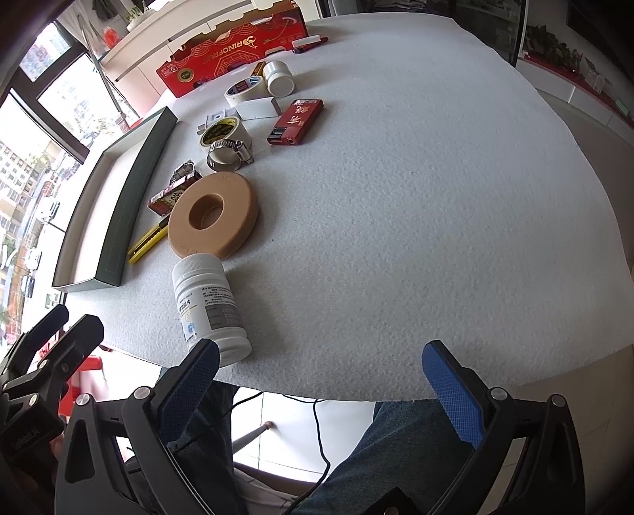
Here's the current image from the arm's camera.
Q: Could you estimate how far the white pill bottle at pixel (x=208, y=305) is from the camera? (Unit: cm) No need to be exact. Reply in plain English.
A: The distance from the camera to the white pill bottle at pixel (x=208, y=305) is 13 centimeters.
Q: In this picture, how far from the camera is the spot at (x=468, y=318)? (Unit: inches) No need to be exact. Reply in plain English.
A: Seen from the camera, the spot at (x=468, y=318) lies at a depth of 5 inches.
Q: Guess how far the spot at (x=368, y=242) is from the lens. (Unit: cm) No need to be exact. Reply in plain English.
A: The camera is separated from the spot at (x=368, y=242) by 16 centimeters.
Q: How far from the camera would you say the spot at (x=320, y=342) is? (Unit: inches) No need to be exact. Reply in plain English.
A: The distance between the lens and the spot at (x=320, y=342) is 6 inches.
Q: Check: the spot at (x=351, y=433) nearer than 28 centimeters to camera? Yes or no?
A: No
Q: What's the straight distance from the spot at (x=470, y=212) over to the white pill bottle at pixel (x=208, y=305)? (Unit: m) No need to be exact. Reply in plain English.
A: Straight-line distance, the spot at (x=470, y=212) to the white pill bottle at pixel (x=208, y=305): 0.19 meters.
